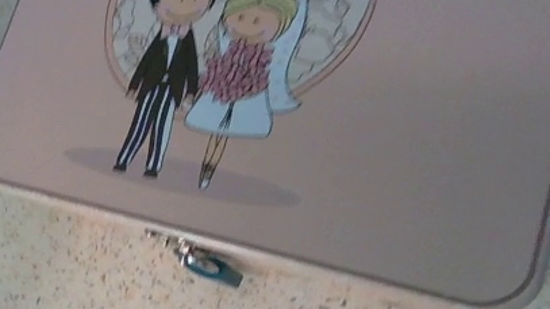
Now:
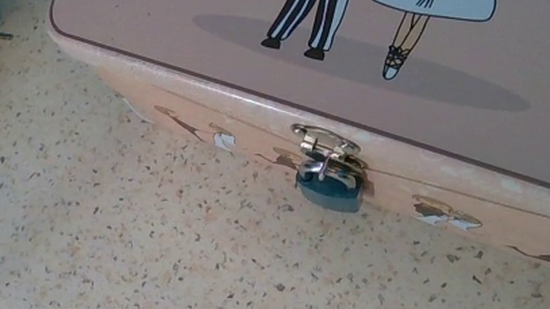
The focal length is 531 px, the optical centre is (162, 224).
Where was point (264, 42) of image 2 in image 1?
[115, 167]
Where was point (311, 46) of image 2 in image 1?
[148, 168]
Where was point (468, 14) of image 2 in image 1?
[253, 132]
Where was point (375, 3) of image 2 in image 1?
[189, 129]
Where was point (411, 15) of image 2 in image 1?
[215, 136]
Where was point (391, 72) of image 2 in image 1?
[204, 183]
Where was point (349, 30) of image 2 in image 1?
[173, 152]
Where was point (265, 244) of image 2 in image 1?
out of view
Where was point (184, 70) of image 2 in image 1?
[60, 196]
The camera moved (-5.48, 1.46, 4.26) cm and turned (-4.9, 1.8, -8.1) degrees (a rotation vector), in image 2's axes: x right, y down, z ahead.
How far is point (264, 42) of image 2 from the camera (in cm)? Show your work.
In image 1: (115, 167)
Lens distortion: small
Without the rotation = (115, 167) rotated by (4.9, -1.8, 8.1) degrees = (109, 113)
Disparity in x = 109 - 264 = -155 px
Pixels from centre = 109 - 162 = -53 px
Depth = (focal length × move right - pixels from centre × move ahead) / disparity = (531 × (-5.48) - (-53) × 4.26) / (-155) = (-2909.88 - (-225.78)) / (-155) = -2684.1 / (-155) = 17.3 cm
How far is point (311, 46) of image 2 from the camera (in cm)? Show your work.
In image 1: (148, 168)
Lens distortion: small
Without the rotation = (148, 168) rotated by (4.9, -1.8, 8.1) degrees = (142, 119)
Disparity in x = 142 - 311 = -169 px
Pixels from centre = 142 - 162 = -20 px
Depth = (focal length × move right - pixels from centre × move ahead) / disparity = (531 × (-5.48) - (-20) × 4.26) / (-169) = (-2909.88 - (-85.2)) / (-169) = -2824.68 / (-169) = 16.7 cm
